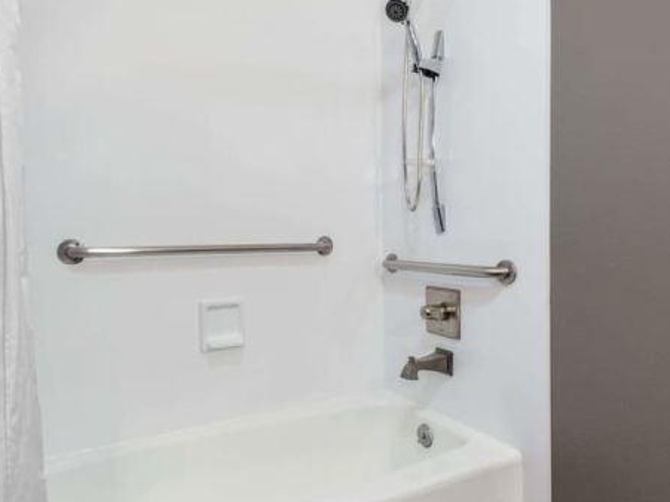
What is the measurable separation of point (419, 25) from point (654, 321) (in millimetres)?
1135

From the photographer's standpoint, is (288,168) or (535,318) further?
(288,168)

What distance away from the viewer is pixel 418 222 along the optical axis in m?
1.57

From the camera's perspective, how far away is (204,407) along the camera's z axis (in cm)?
145

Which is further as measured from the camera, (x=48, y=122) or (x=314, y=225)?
(x=314, y=225)

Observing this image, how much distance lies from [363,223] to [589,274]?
82 centimetres

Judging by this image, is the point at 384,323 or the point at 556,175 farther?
the point at 384,323

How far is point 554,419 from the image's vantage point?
3.78 feet

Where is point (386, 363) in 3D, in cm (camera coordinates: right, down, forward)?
(20, 42, 175)

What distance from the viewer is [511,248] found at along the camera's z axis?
1.25 m

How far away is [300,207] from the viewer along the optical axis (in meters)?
1.60

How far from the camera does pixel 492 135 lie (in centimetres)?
129

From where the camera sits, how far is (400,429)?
1.58m

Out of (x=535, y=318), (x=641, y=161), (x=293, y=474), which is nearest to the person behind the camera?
(x=641, y=161)

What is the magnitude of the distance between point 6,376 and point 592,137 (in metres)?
1.21

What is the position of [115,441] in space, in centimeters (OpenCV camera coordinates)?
(-62, 54, 132)

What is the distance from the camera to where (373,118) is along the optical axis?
1.72 meters

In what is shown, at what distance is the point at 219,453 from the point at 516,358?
90 centimetres

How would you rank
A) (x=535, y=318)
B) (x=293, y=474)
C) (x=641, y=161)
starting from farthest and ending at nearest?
(x=293, y=474) > (x=535, y=318) > (x=641, y=161)

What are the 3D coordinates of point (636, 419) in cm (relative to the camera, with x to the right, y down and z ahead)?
(63, 35, 99)

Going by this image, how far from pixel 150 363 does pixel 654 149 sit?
1364mm

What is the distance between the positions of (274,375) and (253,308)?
0.24 metres

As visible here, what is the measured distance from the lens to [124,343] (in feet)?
4.37
